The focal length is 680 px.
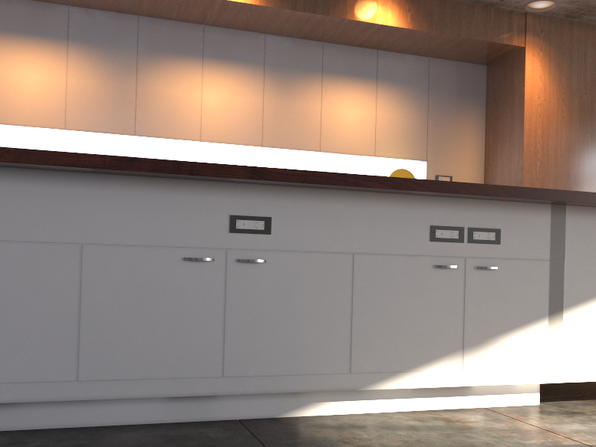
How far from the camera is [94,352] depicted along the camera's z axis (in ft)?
7.88

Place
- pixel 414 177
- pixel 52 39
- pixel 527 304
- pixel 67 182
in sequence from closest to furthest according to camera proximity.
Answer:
pixel 67 182 → pixel 527 304 → pixel 52 39 → pixel 414 177

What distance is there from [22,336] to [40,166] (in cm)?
58

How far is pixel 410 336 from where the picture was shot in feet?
9.12

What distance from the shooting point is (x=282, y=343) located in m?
2.61

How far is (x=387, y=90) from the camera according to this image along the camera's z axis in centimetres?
576

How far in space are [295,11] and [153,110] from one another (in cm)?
127

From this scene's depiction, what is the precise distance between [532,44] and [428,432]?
408 cm

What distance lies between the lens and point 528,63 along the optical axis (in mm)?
5540

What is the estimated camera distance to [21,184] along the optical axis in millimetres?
2363

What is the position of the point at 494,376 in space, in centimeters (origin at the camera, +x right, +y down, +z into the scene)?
(85, 67, 290)

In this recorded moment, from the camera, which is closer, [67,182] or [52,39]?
[67,182]

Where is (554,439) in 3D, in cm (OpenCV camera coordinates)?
(92, 78, 239)

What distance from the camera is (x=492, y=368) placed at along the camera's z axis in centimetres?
289

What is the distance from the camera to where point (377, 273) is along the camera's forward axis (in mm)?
2750

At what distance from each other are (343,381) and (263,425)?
1.24 ft

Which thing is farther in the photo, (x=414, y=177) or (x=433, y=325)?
(x=414, y=177)

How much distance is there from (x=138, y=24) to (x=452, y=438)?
397 cm

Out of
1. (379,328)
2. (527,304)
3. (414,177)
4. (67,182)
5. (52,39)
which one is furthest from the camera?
(414,177)

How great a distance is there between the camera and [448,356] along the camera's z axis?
9.29ft

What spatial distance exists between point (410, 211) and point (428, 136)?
3.19 m

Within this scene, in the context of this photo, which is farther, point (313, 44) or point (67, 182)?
point (313, 44)

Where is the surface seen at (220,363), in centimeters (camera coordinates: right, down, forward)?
(-29, 52, 254)
